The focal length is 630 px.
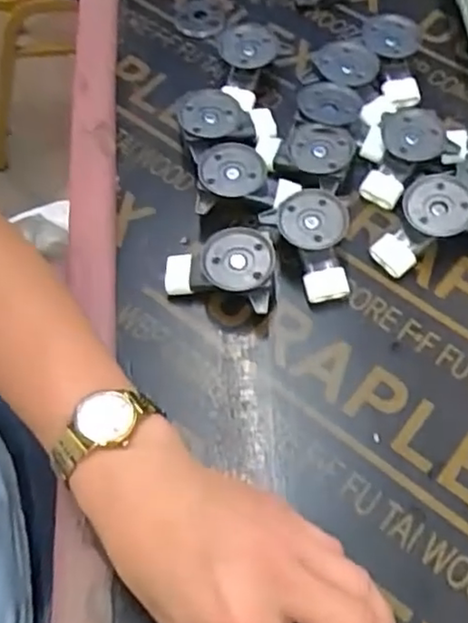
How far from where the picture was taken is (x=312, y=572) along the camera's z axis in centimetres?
25.9

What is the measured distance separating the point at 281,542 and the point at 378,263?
0.194 m

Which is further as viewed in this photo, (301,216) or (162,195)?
(162,195)

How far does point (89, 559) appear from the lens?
31.0cm

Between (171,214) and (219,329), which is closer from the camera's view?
(219,329)

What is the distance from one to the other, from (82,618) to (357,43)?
0.406 meters

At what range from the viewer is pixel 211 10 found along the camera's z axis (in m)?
0.510

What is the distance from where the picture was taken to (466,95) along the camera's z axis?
46.8cm

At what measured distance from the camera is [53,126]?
1.314 m

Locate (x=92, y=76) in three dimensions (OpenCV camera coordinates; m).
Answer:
(-0.106, -0.177, 0.477)

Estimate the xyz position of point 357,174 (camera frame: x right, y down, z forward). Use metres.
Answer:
(0.087, -0.096, 0.438)

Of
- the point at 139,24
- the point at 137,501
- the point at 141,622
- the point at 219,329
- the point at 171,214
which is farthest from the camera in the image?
the point at 139,24

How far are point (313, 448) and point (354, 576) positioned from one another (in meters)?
0.084

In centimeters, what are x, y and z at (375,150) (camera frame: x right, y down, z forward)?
(9.8, -11.2, 43.3)

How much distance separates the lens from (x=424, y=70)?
47.9 cm

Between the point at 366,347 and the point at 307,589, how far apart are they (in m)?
0.157

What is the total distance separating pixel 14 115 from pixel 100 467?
3.936 feet

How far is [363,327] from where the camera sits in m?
0.378

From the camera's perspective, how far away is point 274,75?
472 mm

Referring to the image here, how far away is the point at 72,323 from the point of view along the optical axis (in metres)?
0.334

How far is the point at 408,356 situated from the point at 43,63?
3.657 feet

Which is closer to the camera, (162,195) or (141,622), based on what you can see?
(141,622)

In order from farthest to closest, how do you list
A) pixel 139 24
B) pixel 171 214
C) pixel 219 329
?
1. pixel 139 24
2. pixel 171 214
3. pixel 219 329
